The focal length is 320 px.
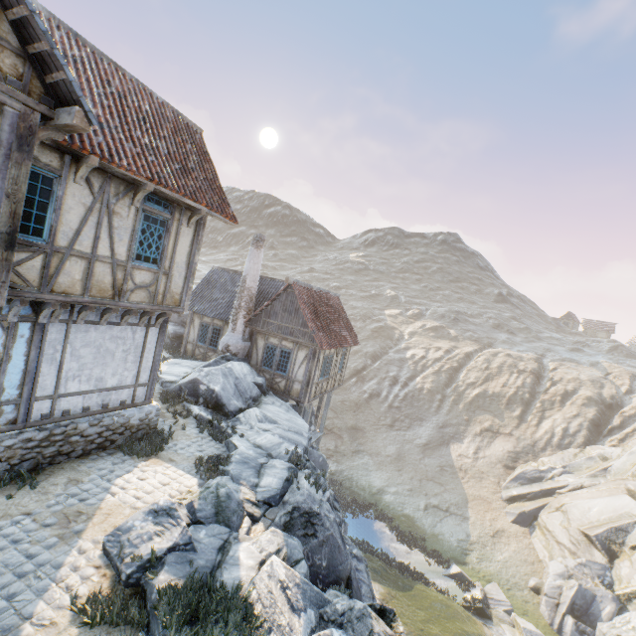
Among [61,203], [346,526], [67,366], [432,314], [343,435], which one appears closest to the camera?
[61,203]

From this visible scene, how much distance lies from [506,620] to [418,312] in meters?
55.3

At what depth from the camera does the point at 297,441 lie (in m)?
11.2

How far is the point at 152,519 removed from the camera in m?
6.01

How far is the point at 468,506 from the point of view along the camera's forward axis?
86.0ft

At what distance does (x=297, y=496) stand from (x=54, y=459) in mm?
5882

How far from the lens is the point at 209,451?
382 inches

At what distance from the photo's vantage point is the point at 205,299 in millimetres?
19797

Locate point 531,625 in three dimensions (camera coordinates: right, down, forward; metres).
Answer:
(10.91, 15.75, 16.28)

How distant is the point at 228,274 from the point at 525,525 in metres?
28.9

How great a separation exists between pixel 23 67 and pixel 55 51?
651mm

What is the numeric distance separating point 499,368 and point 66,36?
51.5m

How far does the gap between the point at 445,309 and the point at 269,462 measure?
222 ft

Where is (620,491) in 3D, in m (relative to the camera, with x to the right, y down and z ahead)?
(21.50, 12.32, 22.59)

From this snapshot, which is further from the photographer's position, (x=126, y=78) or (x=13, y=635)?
(x=126, y=78)

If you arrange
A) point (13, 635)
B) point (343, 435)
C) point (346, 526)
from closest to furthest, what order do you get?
point (13, 635), point (346, 526), point (343, 435)

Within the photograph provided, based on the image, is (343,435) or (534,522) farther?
(343,435)

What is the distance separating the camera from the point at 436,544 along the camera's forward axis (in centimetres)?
2223

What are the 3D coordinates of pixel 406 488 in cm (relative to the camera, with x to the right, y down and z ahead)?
(780, 1494, 2788)

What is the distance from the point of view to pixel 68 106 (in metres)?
4.96

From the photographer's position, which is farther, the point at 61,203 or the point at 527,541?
the point at 527,541

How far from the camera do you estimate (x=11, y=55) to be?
4469mm

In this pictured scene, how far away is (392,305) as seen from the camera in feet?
238
